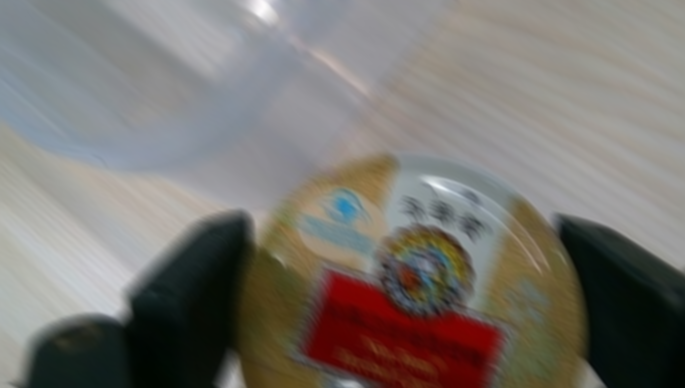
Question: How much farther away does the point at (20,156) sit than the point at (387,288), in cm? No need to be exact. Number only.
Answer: 14

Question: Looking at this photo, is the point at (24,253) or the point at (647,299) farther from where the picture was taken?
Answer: point at (24,253)

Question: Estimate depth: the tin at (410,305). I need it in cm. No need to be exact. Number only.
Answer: 7

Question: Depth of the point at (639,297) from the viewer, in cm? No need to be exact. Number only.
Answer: 7

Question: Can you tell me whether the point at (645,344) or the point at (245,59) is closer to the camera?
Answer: point at (645,344)

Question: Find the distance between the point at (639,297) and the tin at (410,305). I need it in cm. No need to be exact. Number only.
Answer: 4

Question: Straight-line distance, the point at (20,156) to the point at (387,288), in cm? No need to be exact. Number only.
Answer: 21

